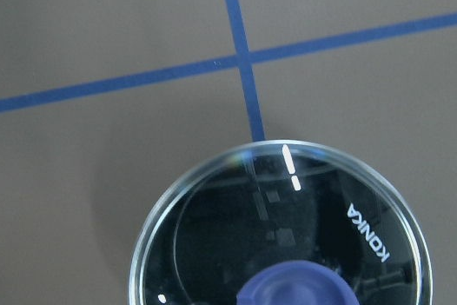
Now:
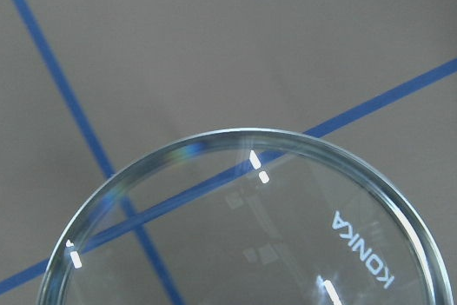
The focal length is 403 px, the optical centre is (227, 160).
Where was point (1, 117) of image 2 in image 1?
out of view
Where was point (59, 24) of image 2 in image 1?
out of view
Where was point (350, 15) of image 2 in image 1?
[14, 3]
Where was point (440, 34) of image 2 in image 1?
[101, 48]
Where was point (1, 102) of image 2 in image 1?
out of view
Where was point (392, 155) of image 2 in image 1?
[23, 158]
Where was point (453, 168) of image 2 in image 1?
[82, 188]
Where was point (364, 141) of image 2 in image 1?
out of view
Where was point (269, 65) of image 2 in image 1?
out of view
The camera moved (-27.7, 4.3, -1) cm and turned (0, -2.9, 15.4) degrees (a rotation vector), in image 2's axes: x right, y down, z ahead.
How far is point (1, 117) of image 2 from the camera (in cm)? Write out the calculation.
Match in image 1: out of view, so can't triangulate
Depth ≈ 34.4 cm
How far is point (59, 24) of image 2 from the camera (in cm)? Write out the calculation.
Match in image 1: out of view, so can't triangulate
Depth ≈ 33.8 cm
